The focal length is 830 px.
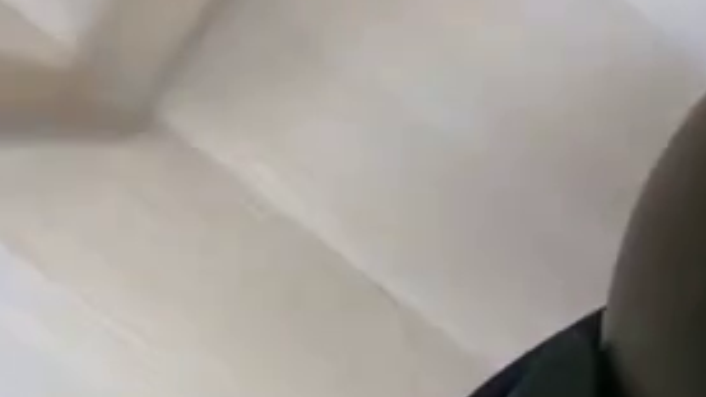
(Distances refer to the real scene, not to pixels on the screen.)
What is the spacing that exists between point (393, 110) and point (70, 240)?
8.6 cm

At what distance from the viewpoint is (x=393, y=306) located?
209 mm

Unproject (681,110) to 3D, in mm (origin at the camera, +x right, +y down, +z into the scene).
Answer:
(80, -22, 193)

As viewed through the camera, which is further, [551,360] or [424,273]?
[424,273]

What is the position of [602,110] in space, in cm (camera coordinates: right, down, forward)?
(6.1, -2.2, 19.6)

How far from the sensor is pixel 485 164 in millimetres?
202

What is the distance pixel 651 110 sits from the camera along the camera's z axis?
0.195 metres

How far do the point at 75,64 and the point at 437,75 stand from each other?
8.7cm

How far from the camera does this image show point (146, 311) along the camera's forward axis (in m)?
0.219

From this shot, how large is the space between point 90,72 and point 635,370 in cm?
17.1

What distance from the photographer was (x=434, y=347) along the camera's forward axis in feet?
0.684

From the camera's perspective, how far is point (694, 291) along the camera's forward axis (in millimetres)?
74

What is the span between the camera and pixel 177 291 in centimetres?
21.7

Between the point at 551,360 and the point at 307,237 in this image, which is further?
the point at 307,237

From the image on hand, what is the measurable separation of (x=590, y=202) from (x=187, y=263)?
0.331 ft

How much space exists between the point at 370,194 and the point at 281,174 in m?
0.022

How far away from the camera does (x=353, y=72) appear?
0.205 metres

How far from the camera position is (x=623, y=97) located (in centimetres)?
19.5

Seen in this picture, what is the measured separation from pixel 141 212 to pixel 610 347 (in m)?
0.151

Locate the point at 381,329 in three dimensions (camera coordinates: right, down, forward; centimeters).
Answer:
(0.8, 3.3, 21.0)
